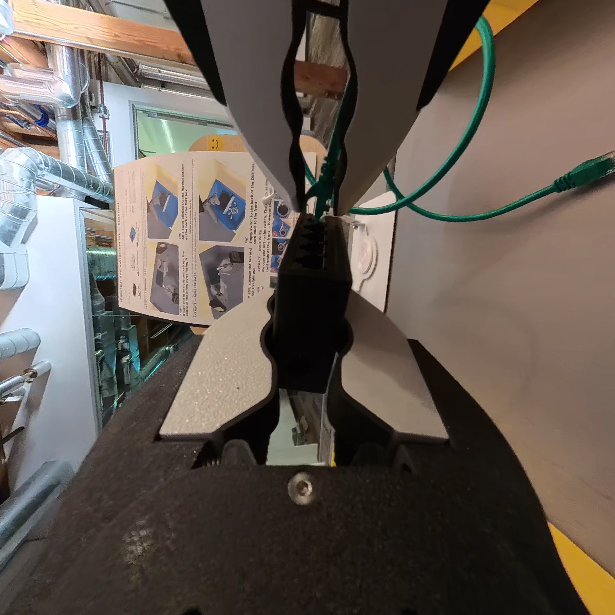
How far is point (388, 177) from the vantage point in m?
0.33

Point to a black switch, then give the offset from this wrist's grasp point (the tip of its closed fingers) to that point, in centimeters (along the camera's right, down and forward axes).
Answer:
[314,332], offset (0.4, 1.8, -5.2)

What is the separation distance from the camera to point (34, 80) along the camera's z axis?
2257mm

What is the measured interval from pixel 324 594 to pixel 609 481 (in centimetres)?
25.8

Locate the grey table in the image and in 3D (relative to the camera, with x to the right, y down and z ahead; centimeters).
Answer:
(499,299), at (19.0, -0.8, 25.5)

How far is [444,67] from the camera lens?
0.256ft

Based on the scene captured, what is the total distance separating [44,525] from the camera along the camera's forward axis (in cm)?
251.7

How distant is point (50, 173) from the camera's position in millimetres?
2196

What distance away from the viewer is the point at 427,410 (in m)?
0.07

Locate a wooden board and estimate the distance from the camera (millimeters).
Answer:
[221, 144], 408 millimeters

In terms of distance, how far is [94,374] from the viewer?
254.2cm

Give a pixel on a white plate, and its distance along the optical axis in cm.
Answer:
(369, 256), 49.7 cm

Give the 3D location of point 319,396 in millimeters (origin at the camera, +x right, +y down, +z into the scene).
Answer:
(163, 1168, 3402)

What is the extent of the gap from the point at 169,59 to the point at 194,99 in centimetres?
137.9

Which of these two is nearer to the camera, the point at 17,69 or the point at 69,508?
the point at 69,508

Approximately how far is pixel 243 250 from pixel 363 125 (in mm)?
359

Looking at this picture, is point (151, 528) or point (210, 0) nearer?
point (151, 528)

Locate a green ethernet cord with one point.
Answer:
(466, 133)

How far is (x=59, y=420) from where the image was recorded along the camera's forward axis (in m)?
2.51

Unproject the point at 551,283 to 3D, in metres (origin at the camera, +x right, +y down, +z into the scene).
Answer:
(0.200, -0.020, 0.212)

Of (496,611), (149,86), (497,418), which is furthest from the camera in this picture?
(149,86)

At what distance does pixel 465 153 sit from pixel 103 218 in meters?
3.41
